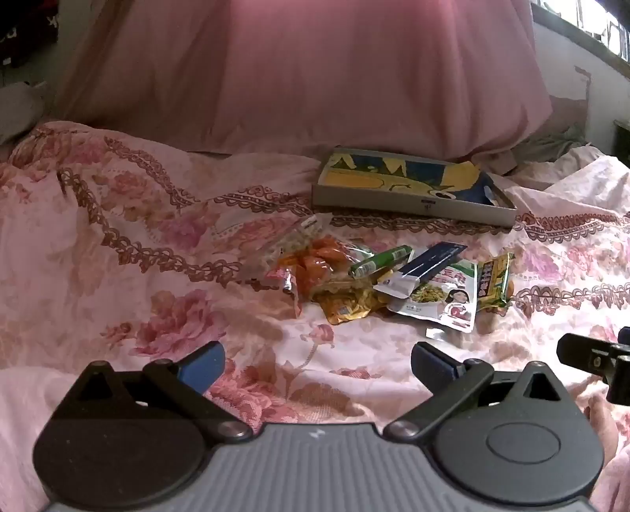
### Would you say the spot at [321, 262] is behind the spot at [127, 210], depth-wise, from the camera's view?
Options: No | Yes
No

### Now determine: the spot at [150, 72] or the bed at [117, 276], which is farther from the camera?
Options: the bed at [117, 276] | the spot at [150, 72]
the spot at [150, 72]

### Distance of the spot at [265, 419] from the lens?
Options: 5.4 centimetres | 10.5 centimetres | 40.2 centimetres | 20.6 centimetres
20.6 centimetres

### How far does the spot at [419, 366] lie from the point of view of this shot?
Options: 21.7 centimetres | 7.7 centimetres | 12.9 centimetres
12.9 centimetres

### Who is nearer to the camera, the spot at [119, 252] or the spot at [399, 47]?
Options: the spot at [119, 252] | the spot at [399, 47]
the spot at [119, 252]

